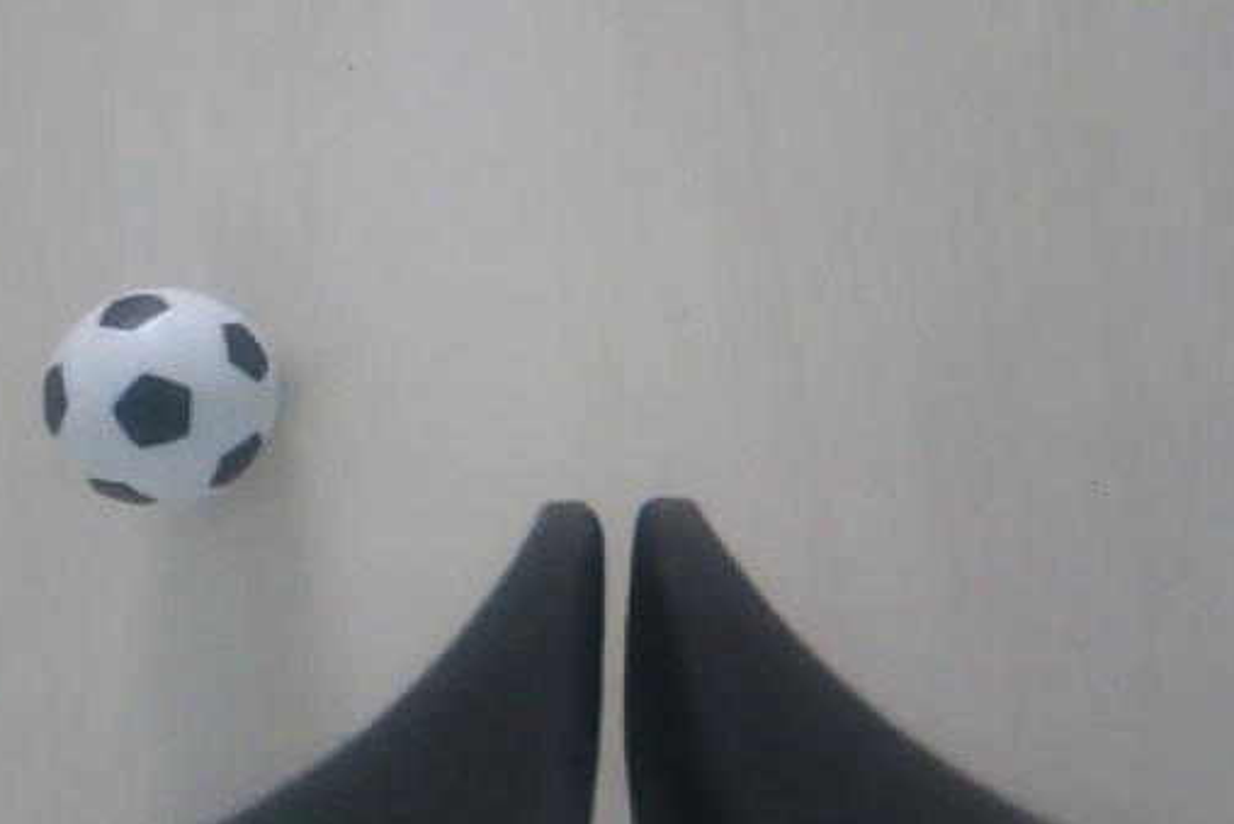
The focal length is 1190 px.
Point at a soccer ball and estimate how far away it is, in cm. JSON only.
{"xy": [159, 397], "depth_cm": 18.0}
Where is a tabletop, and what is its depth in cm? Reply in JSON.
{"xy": [1014, 166], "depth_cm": 17.2}
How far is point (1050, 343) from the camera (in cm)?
17.0
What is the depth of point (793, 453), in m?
0.18
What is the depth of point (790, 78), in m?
0.18
